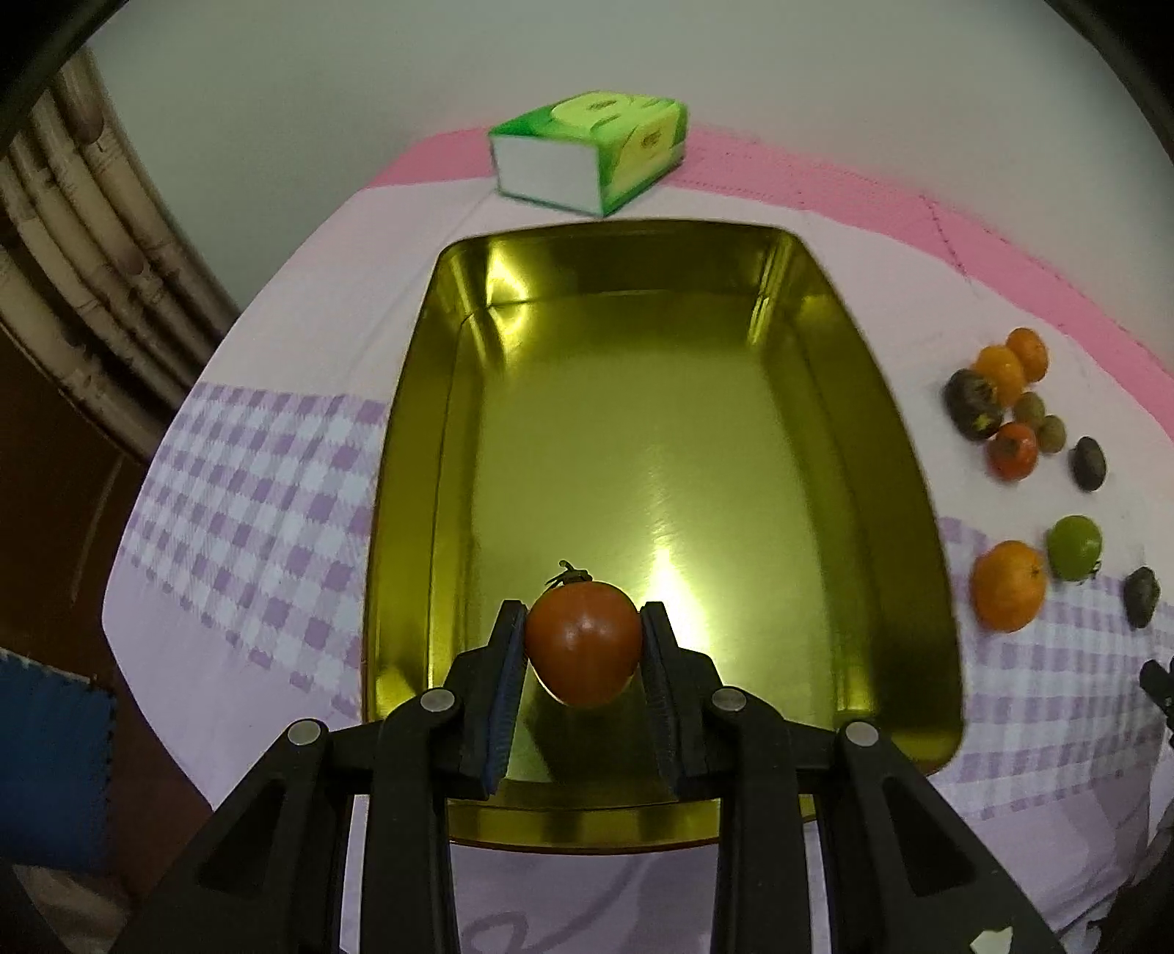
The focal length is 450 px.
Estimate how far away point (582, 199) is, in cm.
25.7
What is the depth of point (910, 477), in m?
0.125
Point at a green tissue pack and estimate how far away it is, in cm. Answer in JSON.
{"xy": [595, 151], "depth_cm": 21.9}
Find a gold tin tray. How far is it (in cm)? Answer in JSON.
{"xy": [661, 412], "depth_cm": 19.1}
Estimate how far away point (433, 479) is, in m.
0.175
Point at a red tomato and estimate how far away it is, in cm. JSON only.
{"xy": [584, 643], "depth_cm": 10.3}
